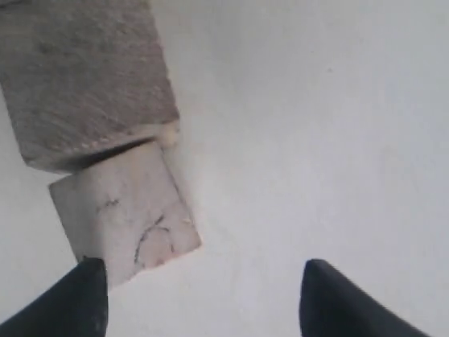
With respect to the gripper, is the smallest cube at 125,218 located on the left or on the right?
left
What forward distance along the approach axis separates the fingertips from the smallest cube at 125,218?
approx. 0.013 m
How far up or down in the gripper frame must the TCP shift to be aligned with the smallest cube at 125,218?
up by 0.015 m
